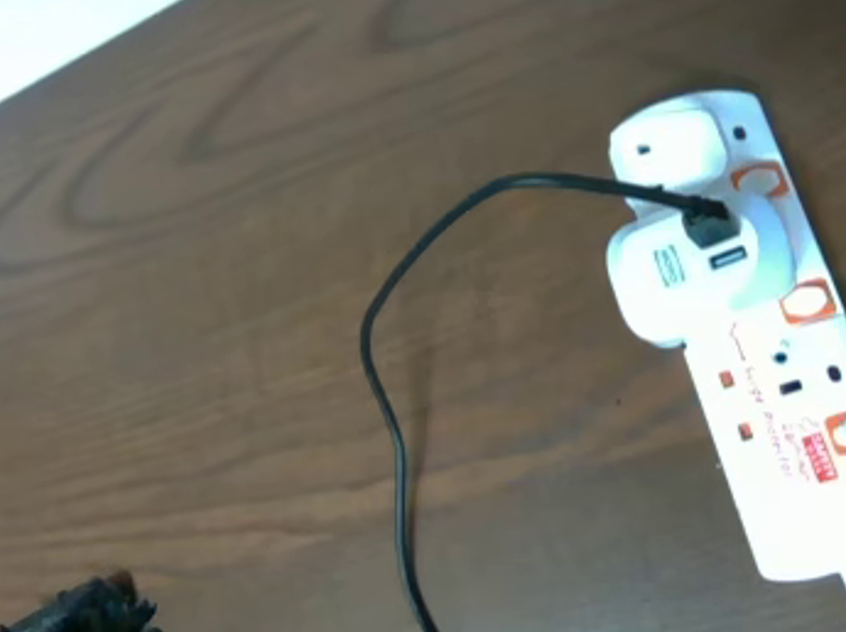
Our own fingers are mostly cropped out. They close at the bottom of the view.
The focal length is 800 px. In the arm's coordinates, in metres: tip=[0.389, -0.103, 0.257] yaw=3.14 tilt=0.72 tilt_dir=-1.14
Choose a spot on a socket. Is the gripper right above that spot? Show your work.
Socket: at (815, 427)
Spot straight below the gripper: (716, 543)
Error right in the image ≈ 0.043 m
Error up in the image ≈ 0.046 m
Image right, in the arm's axes = (cos(yaw), sin(yaw)) = (cos(3.14), sin(3.14)) = (-1.000, 0.002)
Image up, in the arm's axes = (-sin(yaw), cos(yaw)) = (-0.002, -1.000)
Move = error right × image right + error up × image up = 0.043 × (-1.000, 0.002) + 0.046 × (-0.002, -1.000) = (-0.043, -0.046) m
Goal = tip + move = (0.389, -0.103) + (-0.043, -0.046) = (0.346, -0.149) m
Length of the move = √((-0.043)² + (-0.046)²) = 0.063 m
Lined up (within 0.02 m)? 0.063 ≥ 0.02, so no
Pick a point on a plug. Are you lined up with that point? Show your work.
Plug: at (687, 265)
Spot straight below the gripper: (716, 543)
Error right in the image ≈ 0.001 m
Error up in the image ≈ 0.105 m
Image right, in the arm's axes = (cos(yaw), sin(yaw)) = (cos(3.14), sin(3.14)) = (-1.000, 0.002)
Image up, in the arm's axes = (-sin(yaw), cos(yaw)) = (-0.002, -1.000)
Move = error right × image right + error up × image up = 0.001 × (-1.000, 0.002) + 0.105 × (-0.002, -1.000) = (-0.001, -0.105) m
Goal = tip + move = (0.389, -0.103) + (-0.001, -0.105) = (0.388, -0.208) m
Length of the move = √((-0.001)² + (-0.105)²) = 0.105 m
Lined up (within 0.02 m)? 0.105 ≥ 0.02, so no
